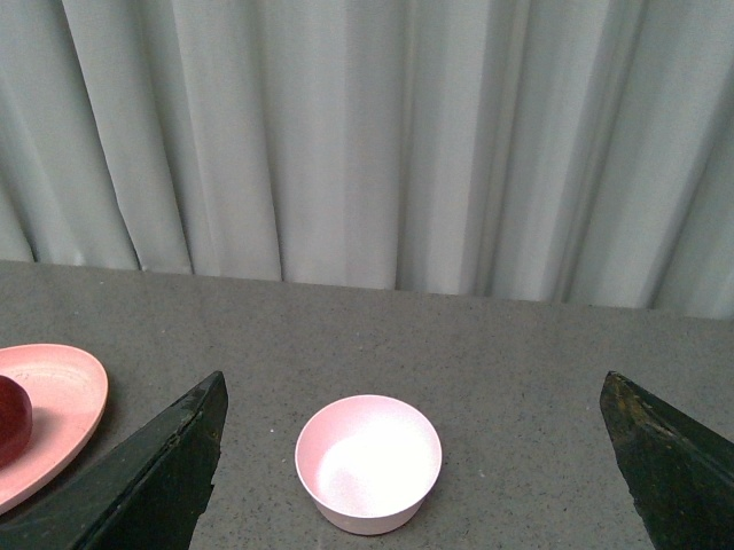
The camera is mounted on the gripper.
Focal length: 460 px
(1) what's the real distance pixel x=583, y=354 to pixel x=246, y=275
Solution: 48.5 centimetres
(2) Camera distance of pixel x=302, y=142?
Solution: 58.7 centimetres
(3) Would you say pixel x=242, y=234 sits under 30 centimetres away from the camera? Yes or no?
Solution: no
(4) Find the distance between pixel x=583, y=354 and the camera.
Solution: 55.8 centimetres
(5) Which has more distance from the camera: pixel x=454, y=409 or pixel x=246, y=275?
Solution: pixel x=246, y=275
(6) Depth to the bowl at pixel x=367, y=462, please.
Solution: 41.9 centimetres
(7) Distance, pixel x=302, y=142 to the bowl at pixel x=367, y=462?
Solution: 39.3 centimetres
